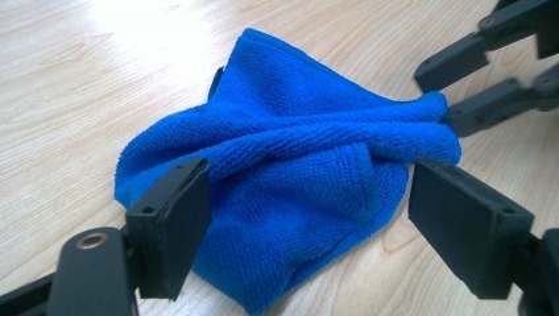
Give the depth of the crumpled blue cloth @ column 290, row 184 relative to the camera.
Its depth is about 10.2 cm.
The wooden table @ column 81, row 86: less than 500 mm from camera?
Yes
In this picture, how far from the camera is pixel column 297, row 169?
Close to 10.2 cm.
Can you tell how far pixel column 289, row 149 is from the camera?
Looks like 10.1 cm.
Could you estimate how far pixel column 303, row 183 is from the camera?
Around 10.1 cm.
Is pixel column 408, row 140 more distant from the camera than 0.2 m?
No
